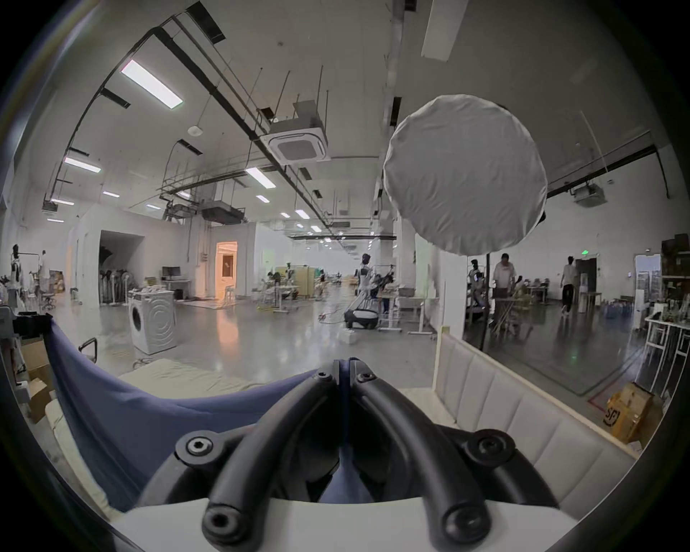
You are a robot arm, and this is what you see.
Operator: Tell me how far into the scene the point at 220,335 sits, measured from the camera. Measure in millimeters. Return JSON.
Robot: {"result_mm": 3204}
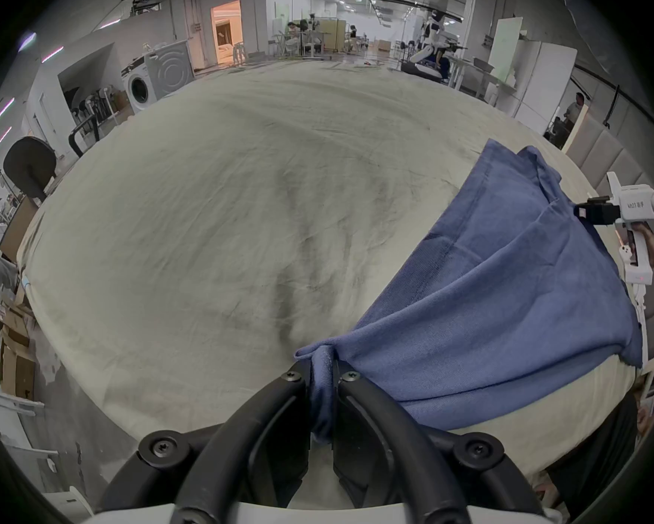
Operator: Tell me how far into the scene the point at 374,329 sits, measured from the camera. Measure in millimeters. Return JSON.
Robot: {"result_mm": 116}
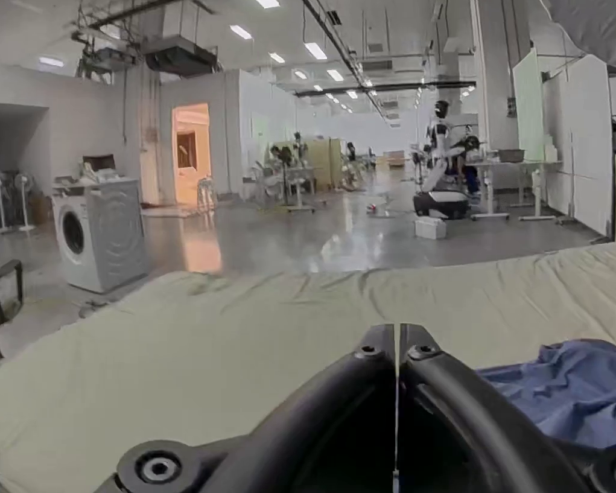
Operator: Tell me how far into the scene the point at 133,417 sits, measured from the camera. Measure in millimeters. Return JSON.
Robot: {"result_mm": 574}
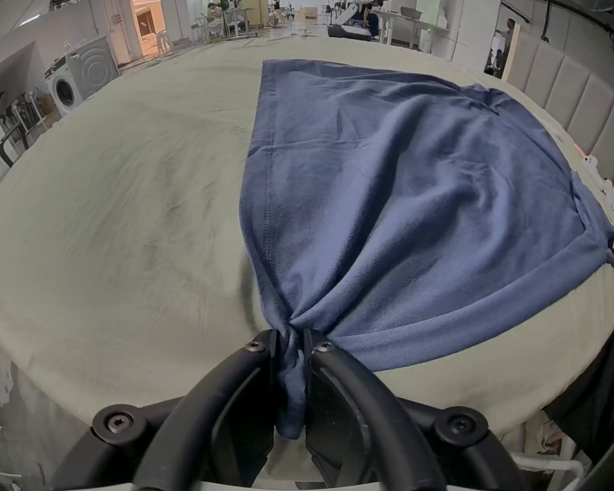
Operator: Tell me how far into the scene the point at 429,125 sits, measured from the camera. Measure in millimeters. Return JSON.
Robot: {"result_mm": 204}
